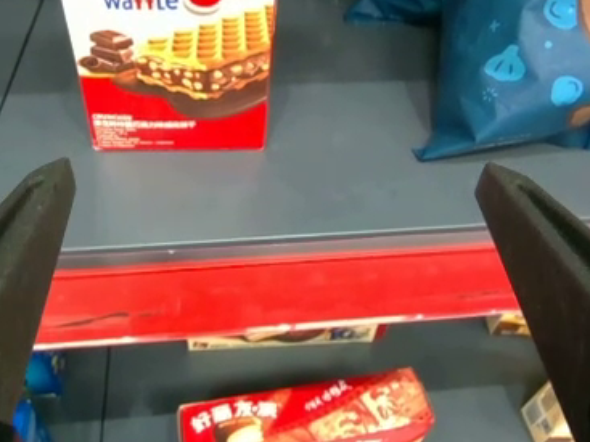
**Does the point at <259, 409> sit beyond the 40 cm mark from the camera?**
Yes.

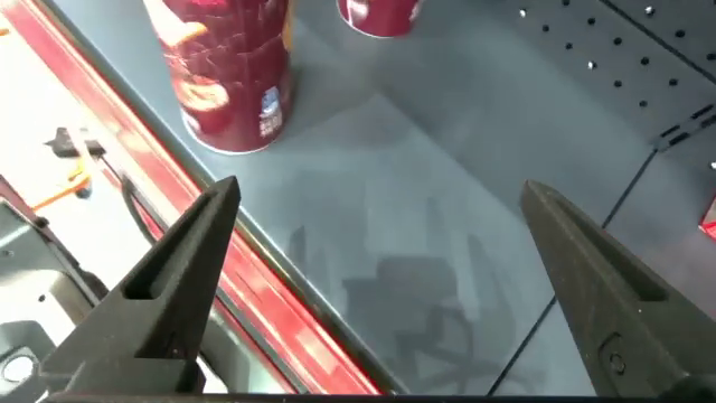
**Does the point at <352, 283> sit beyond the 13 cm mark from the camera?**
Yes.

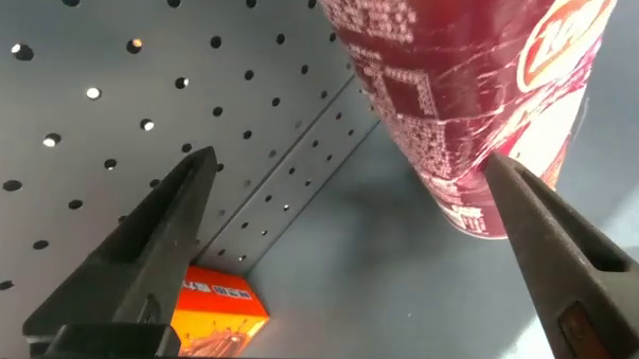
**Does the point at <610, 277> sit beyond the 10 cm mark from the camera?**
No.

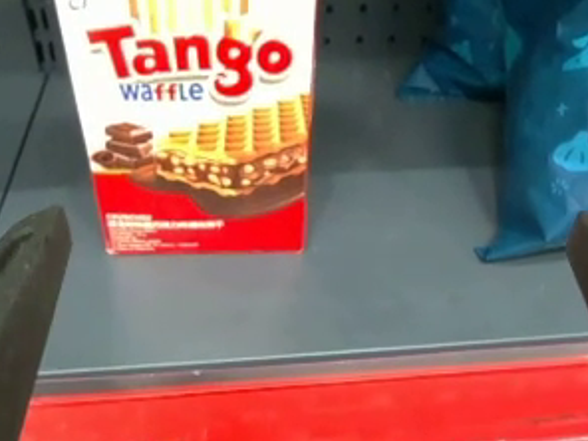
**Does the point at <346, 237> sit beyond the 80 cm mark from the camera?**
No.

